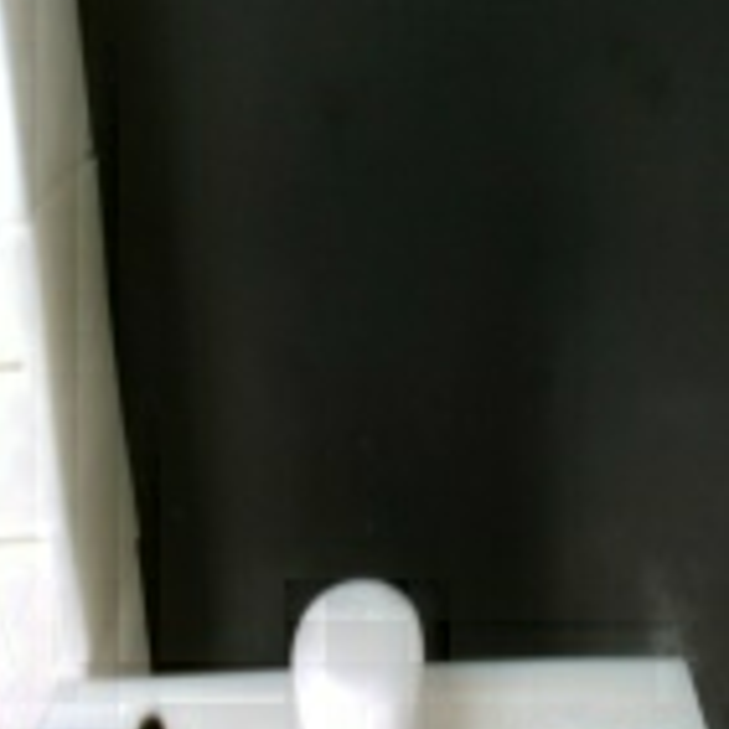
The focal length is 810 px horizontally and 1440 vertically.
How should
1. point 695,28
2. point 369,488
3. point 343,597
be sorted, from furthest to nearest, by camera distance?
point 369,488, point 695,28, point 343,597

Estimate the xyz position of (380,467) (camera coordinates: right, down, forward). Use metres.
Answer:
(0.004, 0.014, 0.190)

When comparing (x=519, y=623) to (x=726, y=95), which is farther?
(x=519, y=623)

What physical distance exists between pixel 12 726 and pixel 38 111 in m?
0.070

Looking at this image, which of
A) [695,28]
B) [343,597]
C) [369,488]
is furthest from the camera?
[369,488]

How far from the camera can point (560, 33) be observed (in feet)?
0.546

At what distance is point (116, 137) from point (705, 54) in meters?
0.124

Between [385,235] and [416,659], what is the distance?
7.2cm

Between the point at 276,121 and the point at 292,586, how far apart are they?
2.48 inches

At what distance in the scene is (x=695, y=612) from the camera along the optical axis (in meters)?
0.191

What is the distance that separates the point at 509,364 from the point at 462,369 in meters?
0.011

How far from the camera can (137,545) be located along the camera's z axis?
7.78 inches

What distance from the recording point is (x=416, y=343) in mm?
183

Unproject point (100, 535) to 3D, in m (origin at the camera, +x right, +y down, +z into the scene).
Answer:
(-0.055, 0.020, 0.181)

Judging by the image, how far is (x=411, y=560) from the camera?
194mm

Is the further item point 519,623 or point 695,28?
point 519,623

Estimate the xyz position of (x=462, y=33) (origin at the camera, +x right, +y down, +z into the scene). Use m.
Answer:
(0.020, -0.039, 0.168)

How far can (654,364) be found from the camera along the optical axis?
179 millimetres

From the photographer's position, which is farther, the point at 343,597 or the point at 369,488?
the point at 369,488

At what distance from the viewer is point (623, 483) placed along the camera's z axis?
0.609 feet

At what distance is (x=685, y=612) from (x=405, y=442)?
7.2cm

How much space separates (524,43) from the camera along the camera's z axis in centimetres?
16.7

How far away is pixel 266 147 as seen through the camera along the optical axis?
17.7cm
